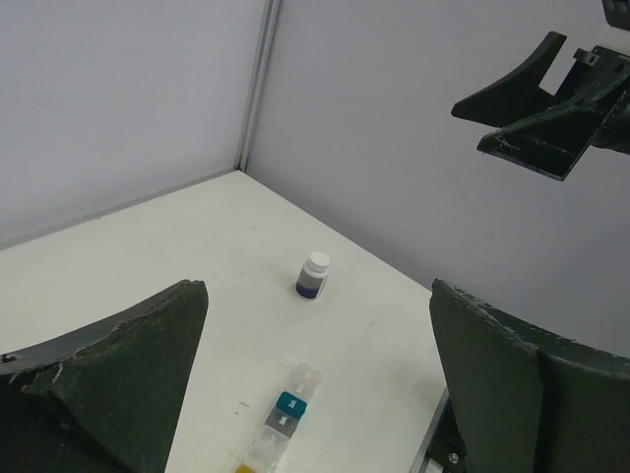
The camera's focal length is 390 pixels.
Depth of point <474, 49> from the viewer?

about 0.697 metres

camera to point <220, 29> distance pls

about 0.782 metres

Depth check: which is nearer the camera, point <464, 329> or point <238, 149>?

point <464, 329>

